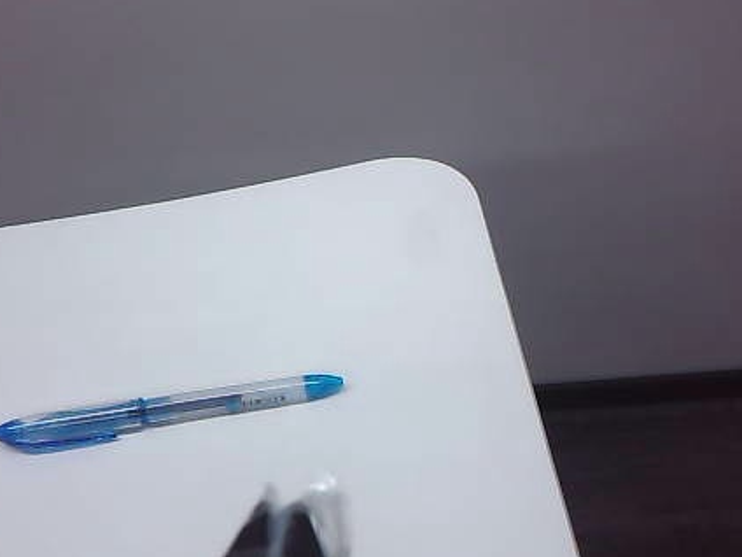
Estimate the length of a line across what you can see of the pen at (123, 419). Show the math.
Physical size ≈ 15.3 cm
Endpoints: (0, 440), (342, 382)
Size in pixels = √((342 − 0)² + (440 − 382)²) = 347 px
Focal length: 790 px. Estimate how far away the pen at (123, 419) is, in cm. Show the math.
Distance from the camera = focal length × physical size / size in pixels = 790 × 15.3 / 347 = 34.8 cm
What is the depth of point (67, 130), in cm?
83.3
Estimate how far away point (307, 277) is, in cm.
41.9
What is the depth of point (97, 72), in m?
0.79
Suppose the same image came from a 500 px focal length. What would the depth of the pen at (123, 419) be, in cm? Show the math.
Distance from the camera = focal length × physical size / size in pixels = 500 × 15.3 / 347 = 22.0 cm
